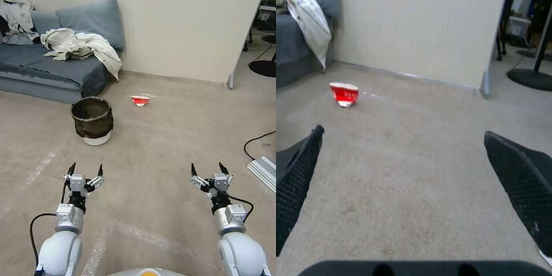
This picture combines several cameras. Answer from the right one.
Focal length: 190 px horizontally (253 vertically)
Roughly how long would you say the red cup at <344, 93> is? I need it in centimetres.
14.4
